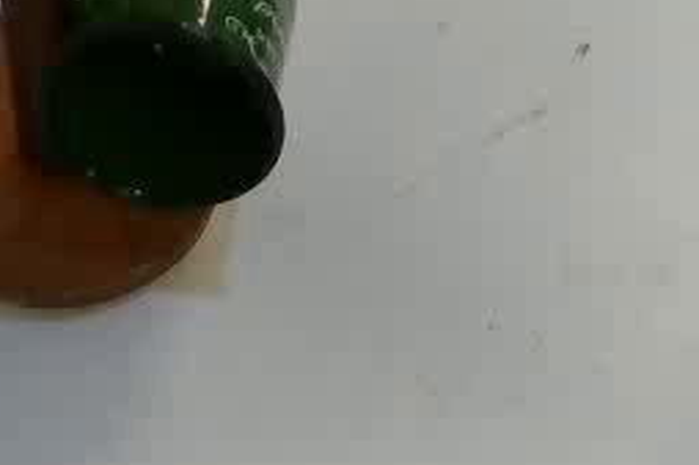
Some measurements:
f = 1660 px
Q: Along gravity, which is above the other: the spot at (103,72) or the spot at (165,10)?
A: The spot at (165,10) is higher.
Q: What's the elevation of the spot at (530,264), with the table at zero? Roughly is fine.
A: It's 0 cm up.
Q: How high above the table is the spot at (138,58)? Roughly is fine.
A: Its height is 11 cm.
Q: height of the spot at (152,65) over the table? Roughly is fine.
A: It's 10 cm up.
